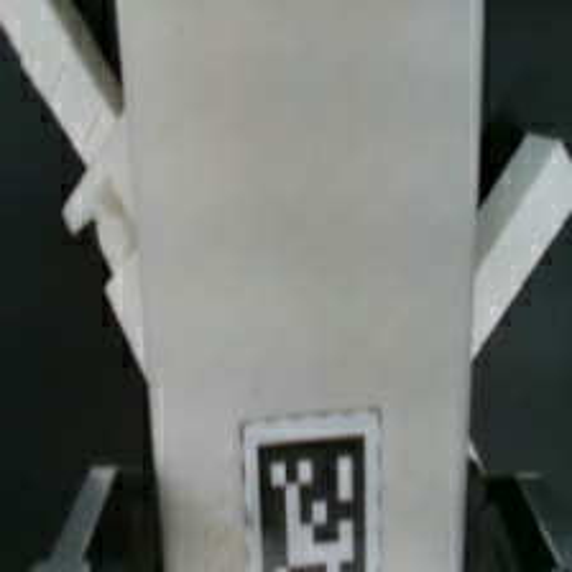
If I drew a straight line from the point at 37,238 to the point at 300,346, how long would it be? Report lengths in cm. ~22.1 cm.
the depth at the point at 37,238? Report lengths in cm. ~23.4 cm.
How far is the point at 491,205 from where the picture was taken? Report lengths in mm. ~227 mm.
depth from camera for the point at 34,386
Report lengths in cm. ~24.7 cm.
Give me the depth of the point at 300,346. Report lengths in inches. ~2.8 in.
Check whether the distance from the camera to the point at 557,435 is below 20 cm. No.
